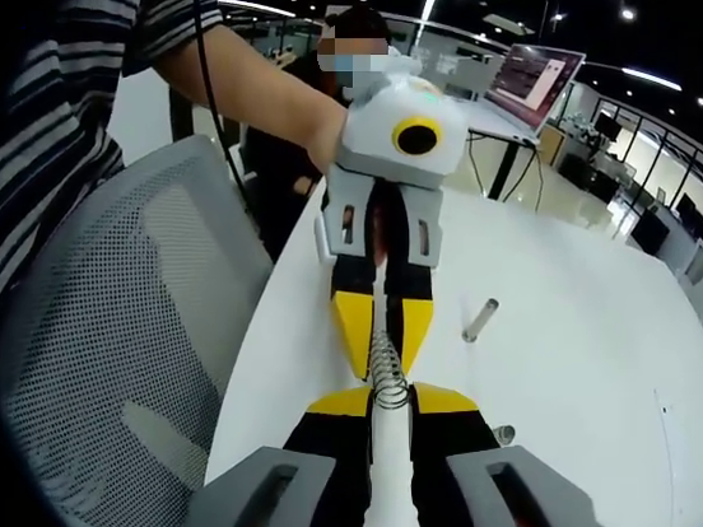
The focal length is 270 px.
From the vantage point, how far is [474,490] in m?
0.037

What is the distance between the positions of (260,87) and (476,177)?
2.722m

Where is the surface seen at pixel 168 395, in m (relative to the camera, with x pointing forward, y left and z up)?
(0.166, 0.155, -0.105)

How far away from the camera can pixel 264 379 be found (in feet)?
0.693

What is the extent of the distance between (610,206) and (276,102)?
17.724 feet

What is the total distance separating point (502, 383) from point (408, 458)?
0.122 metres

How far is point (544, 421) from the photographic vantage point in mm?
180

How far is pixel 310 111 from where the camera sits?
217 mm

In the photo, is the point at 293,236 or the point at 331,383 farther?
the point at 293,236

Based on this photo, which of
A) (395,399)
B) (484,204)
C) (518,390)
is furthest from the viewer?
(484,204)

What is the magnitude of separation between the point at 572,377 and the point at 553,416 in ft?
0.218

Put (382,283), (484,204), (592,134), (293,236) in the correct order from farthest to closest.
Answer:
(592,134) → (484,204) → (293,236) → (382,283)

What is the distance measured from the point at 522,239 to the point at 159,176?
0.523 m

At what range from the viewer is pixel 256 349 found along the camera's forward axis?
23.3 cm

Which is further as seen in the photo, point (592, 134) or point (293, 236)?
point (592, 134)

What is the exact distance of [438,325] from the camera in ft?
0.882

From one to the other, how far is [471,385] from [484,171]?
116.24 inches

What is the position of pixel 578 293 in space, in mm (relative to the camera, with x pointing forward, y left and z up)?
(322, -365, -47)

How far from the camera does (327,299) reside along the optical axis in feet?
0.934

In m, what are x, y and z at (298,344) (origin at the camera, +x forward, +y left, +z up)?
(0.242, 0.050, -0.075)

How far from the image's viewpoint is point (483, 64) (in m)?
3.571

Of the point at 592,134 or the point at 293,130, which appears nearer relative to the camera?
the point at 293,130

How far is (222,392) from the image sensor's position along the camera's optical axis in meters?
0.221
